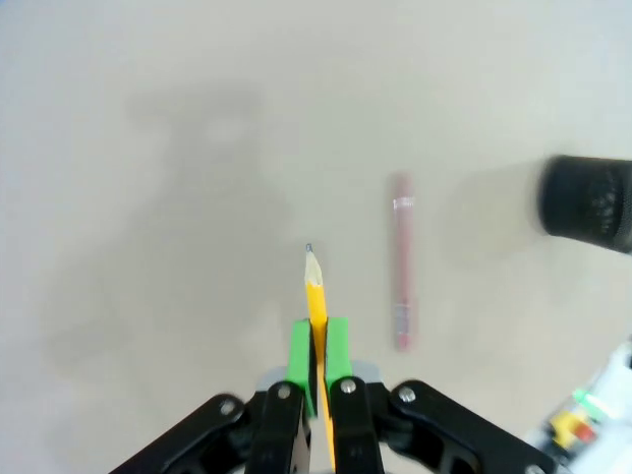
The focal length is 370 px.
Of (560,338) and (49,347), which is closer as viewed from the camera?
(49,347)

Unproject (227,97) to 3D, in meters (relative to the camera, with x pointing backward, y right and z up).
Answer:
(-0.213, -0.055, 0.087)

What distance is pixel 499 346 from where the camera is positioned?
1.066ft

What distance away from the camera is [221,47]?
8.06 inches

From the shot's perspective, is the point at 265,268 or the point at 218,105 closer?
the point at 218,105

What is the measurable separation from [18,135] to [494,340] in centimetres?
42.6

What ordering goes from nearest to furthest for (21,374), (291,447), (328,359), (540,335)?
(291,447), (328,359), (21,374), (540,335)

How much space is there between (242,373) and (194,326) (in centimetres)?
5.1

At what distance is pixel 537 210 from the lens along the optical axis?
0.999ft

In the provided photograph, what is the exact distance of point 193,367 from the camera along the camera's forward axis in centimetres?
24.1

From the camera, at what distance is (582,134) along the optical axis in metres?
0.307

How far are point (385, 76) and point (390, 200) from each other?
8.8 centimetres

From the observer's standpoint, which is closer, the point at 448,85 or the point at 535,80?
the point at 448,85

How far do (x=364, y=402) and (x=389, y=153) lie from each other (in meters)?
0.190

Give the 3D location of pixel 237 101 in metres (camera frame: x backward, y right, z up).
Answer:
(-0.216, -0.049, 0.084)

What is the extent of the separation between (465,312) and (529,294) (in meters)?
0.086

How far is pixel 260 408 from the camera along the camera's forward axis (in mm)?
103

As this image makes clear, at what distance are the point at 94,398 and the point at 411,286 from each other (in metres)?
0.259

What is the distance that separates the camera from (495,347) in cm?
32.3

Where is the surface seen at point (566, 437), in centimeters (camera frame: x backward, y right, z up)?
(-56.1, 52.4, -41.8)

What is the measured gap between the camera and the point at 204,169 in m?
0.219

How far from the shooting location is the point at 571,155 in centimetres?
30.6

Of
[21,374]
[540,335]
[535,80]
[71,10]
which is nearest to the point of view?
[71,10]
